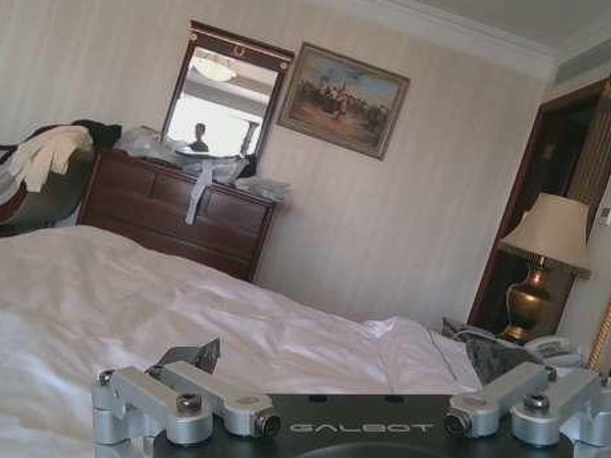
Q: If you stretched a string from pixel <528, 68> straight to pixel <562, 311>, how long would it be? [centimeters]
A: approx. 198.5 centimeters
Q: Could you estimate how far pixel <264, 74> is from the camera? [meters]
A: approx. 3.679 meters
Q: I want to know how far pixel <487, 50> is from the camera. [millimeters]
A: approx. 3718 millimeters
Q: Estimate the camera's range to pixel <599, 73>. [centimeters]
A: approx. 298.2 centimeters
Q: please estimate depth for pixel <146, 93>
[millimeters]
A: approx. 3736 millimeters
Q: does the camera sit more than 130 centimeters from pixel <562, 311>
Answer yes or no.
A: yes
